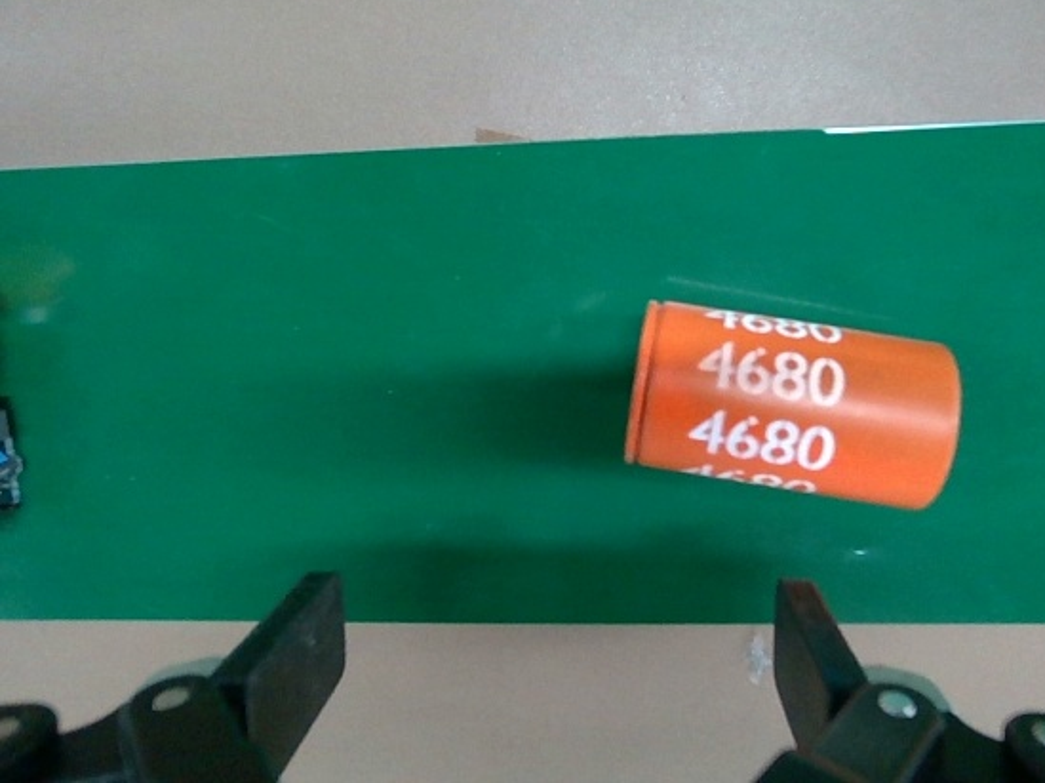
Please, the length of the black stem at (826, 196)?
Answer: No black stem in this image.
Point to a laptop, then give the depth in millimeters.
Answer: Laptop not found.
